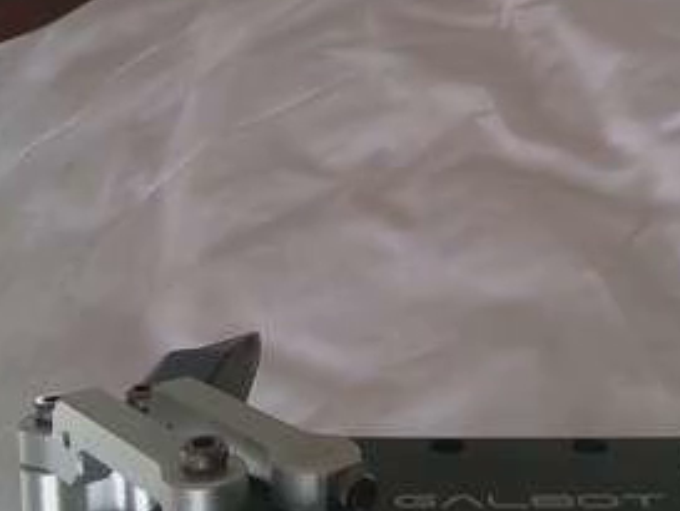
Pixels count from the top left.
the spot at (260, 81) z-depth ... 81.6 centimetres
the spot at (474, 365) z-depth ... 46.1 centimetres
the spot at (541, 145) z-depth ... 56.6 centimetres
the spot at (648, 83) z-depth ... 52.9 centimetres
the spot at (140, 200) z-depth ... 77.6 centimetres
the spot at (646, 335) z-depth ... 41.8 centimetres
